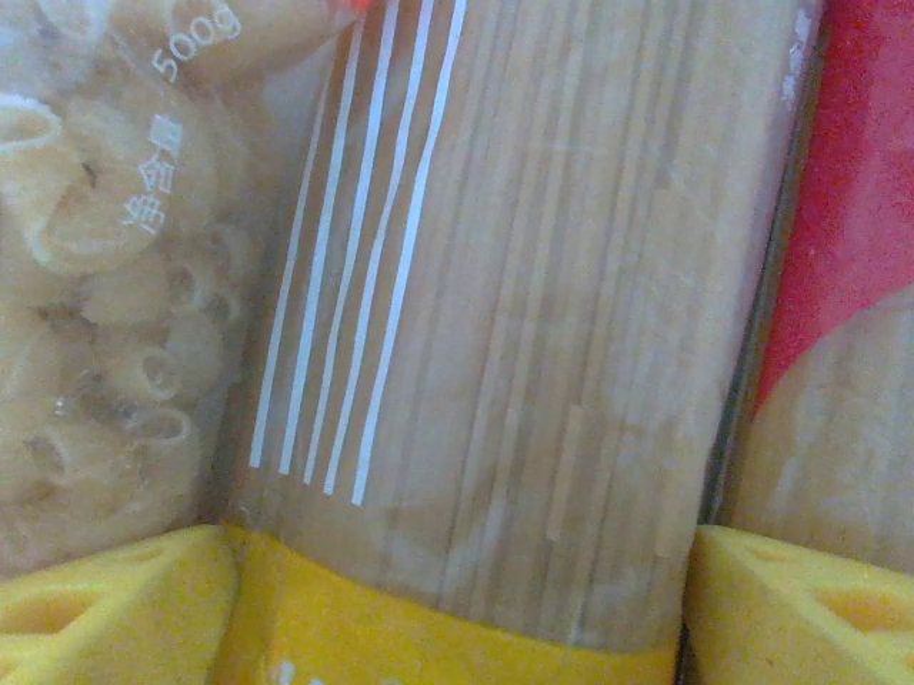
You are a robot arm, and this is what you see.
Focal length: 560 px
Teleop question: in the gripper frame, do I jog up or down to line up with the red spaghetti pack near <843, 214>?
up

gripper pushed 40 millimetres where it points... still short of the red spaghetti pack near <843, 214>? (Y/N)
N

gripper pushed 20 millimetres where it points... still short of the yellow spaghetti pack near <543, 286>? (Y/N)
N

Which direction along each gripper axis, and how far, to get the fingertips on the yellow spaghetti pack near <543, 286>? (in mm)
13 millimetres to the right, 45 millimetres up, 8 millimetres forward

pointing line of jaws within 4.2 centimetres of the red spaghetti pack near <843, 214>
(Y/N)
N

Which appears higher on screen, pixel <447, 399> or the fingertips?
pixel <447, 399>

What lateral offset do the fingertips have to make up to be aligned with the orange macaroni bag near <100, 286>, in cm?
4.7 centimetres to the left

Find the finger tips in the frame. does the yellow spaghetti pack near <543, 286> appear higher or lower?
higher

